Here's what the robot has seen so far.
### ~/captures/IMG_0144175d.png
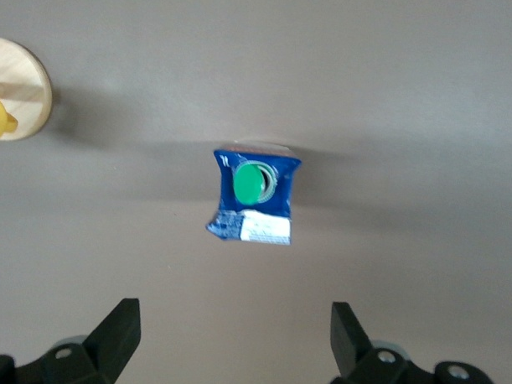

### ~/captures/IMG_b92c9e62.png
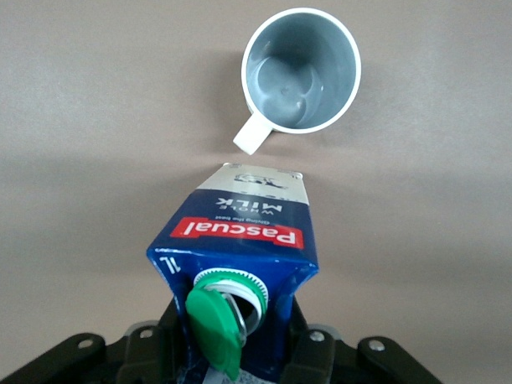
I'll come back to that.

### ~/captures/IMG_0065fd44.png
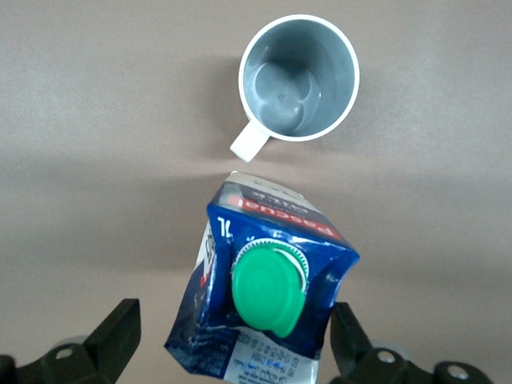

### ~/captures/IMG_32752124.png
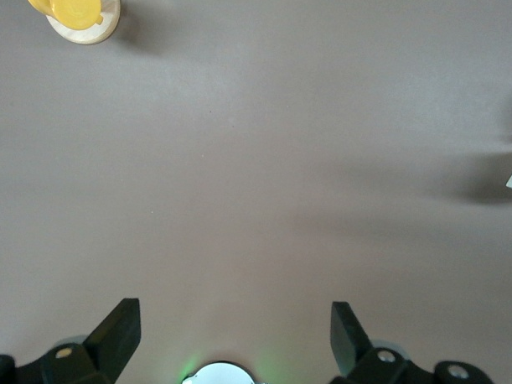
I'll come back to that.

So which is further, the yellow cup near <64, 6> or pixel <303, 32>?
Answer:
pixel <303, 32>
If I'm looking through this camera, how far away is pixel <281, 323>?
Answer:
681 millimetres
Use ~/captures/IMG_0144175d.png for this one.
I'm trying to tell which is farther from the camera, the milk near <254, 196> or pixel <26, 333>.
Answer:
pixel <26, 333>
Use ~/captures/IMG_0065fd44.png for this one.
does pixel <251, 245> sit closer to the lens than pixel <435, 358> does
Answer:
yes
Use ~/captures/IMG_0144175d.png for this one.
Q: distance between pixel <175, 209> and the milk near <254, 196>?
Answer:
242 millimetres
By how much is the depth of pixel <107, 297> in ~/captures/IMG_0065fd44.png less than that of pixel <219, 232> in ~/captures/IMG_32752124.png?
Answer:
310 millimetres
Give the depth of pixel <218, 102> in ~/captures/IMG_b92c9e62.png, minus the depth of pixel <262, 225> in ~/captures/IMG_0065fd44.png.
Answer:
183 millimetres
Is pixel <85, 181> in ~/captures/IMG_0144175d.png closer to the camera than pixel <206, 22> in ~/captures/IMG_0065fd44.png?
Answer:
no
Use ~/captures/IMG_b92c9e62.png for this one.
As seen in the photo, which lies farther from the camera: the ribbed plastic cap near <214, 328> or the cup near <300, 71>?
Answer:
the cup
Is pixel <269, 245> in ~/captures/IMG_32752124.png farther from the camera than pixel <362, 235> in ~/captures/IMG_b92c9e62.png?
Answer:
yes
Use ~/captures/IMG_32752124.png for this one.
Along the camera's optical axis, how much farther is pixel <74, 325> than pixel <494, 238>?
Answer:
98 millimetres
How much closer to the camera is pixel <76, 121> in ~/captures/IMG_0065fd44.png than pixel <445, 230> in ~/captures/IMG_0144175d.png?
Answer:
152 millimetres
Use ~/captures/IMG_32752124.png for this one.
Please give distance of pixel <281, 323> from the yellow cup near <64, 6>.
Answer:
654 millimetres
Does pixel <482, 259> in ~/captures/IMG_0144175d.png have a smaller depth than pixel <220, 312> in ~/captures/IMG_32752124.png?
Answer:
yes
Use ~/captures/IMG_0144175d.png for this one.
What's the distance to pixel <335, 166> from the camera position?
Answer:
447 millimetres
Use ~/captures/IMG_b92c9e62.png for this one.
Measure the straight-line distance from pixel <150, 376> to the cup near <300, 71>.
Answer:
286 millimetres
